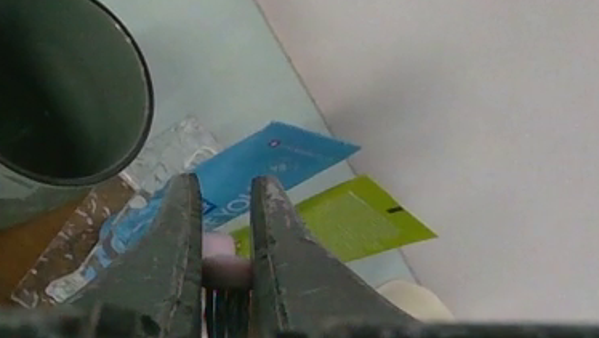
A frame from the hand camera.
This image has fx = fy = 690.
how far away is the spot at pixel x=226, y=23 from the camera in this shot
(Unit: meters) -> roughly 0.509 meters
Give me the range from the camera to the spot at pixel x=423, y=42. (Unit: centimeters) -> roughly 50.6 centimeters
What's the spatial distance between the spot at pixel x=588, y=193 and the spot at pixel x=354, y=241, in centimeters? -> roughly 26.0 centimeters
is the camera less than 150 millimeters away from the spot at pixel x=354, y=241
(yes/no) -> no
